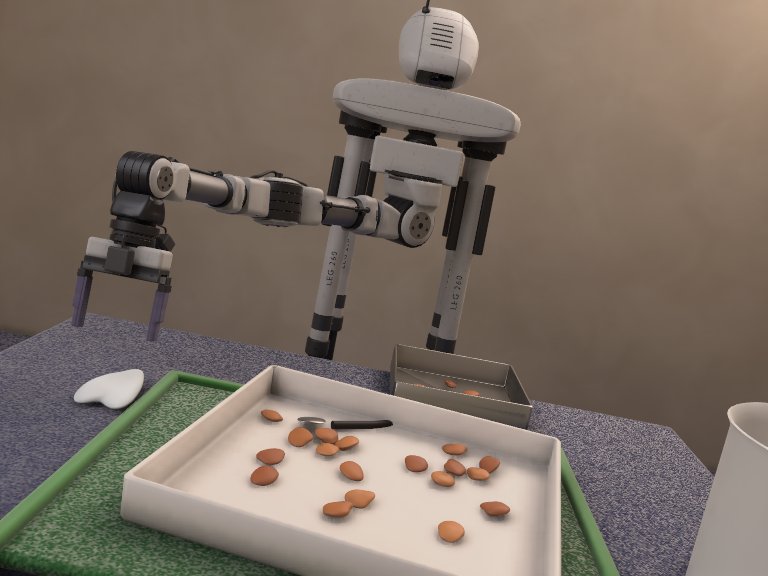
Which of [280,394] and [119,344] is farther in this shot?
[119,344]

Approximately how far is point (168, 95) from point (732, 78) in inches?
93.14

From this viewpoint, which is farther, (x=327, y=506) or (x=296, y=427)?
(x=296, y=427)

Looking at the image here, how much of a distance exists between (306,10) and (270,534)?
2.75 m

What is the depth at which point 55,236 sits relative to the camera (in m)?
3.31

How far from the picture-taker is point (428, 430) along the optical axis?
106.8 cm

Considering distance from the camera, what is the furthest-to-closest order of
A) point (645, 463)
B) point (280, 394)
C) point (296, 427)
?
point (645, 463) → point (280, 394) → point (296, 427)

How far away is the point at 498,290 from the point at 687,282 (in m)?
0.81

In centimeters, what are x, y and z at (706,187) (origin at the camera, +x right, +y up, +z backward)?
(136.5, 42.5, -310.5)

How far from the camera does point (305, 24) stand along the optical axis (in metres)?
3.07

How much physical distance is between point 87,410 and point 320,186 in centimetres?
226.3

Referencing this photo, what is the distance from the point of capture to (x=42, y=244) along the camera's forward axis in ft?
10.88

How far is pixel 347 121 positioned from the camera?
1.71 m

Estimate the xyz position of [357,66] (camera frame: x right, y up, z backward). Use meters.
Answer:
(-0.112, 0.934, -3.092)

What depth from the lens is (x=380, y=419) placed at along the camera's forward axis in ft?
3.55

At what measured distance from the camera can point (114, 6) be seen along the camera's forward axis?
3.10m

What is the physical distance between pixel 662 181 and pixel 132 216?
8.543 ft

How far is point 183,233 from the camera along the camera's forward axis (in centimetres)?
326.9

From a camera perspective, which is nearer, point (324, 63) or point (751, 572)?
point (751, 572)

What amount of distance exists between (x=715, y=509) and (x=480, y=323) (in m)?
2.49

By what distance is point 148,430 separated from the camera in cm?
95.6

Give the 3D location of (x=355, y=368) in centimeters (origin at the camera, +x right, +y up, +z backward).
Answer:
(-5.5, -15.7, -142.7)

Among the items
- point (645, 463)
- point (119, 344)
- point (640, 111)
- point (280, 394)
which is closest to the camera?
point (280, 394)
